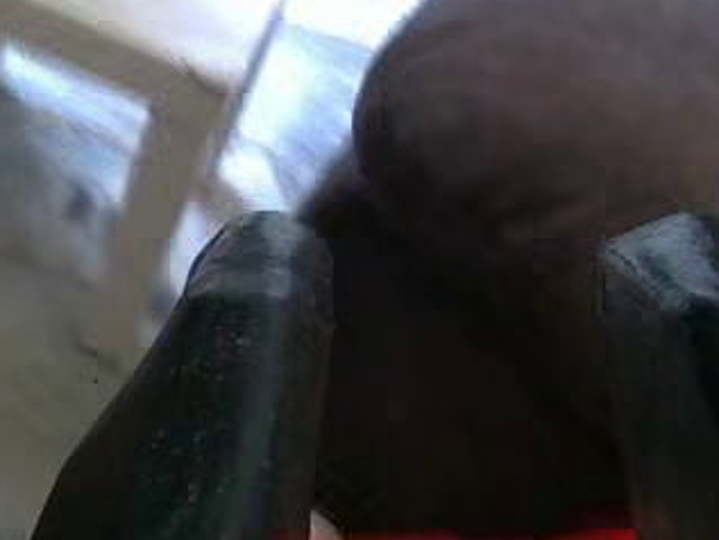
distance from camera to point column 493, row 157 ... 33.5 centimetres
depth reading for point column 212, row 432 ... 6.3 centimetres
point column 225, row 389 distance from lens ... 6.7 centimetres
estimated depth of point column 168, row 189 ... 71.5 centimetres
